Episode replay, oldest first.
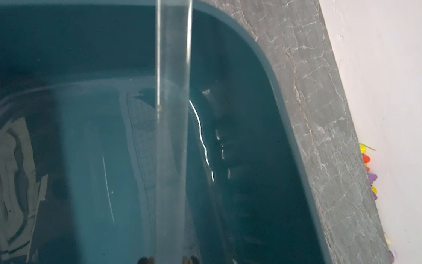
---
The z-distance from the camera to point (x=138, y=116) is 16cm.
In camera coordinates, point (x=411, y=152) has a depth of 27cm.
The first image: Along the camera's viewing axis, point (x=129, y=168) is 15cm out.
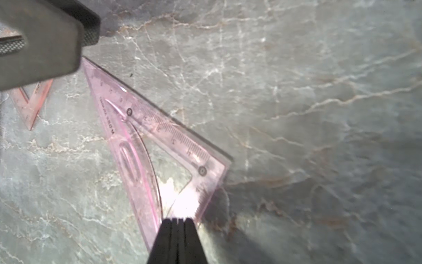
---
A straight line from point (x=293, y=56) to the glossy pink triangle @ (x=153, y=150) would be 8cm long.
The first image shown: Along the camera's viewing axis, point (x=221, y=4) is 23cm out.
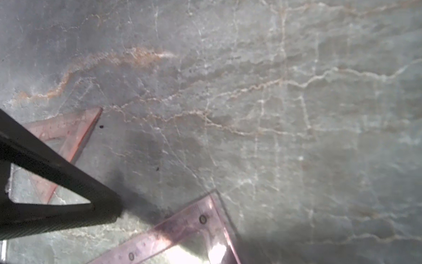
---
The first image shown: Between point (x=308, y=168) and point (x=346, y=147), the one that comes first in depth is point (x=308, y=168).
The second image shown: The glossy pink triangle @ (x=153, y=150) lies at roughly 12cm from the camera.
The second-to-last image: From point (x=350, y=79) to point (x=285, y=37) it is 3cm.
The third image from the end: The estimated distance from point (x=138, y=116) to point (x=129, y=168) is 3cm.
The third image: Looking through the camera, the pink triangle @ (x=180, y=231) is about 12cm away.
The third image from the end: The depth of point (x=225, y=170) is 17cm.
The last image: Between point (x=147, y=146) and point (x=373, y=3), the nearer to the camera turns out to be point (x=373, y=3).
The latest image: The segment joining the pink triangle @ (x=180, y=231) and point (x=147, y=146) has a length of 5cm.
